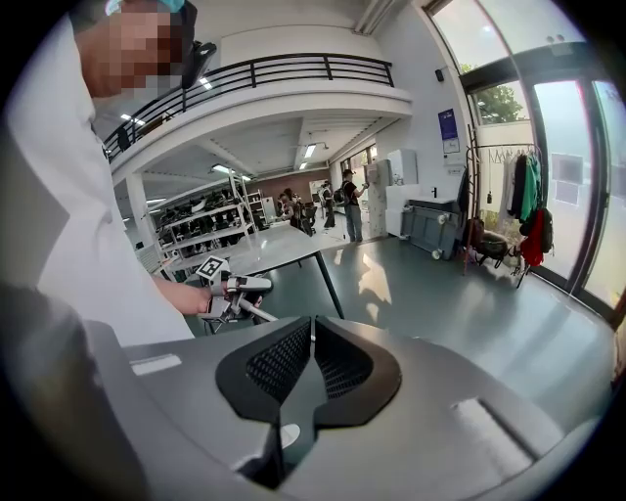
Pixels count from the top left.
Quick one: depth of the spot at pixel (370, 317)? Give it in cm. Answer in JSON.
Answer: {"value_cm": 114.7}
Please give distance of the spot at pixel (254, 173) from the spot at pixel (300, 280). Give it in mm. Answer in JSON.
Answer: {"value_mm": 4580}
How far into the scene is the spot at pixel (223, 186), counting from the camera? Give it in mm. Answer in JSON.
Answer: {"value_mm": 2311}
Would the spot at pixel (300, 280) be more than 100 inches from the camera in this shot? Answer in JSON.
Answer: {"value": false}
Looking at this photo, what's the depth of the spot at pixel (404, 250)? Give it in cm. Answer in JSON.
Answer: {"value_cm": 212.9}
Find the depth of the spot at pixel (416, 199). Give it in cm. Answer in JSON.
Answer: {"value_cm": 208.7}
